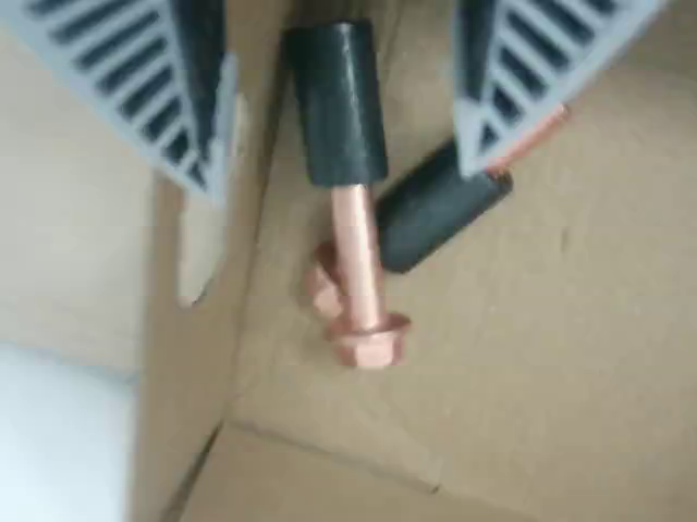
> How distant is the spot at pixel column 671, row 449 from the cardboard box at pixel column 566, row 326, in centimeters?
6.0 cm.
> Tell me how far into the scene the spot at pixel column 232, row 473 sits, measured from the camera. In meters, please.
0.181 m.
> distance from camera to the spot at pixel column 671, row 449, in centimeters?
17.6 cm.
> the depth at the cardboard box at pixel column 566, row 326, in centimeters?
17.2 cm.
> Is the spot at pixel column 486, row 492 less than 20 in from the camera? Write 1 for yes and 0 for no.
1
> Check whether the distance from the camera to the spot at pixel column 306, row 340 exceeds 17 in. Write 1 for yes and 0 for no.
0
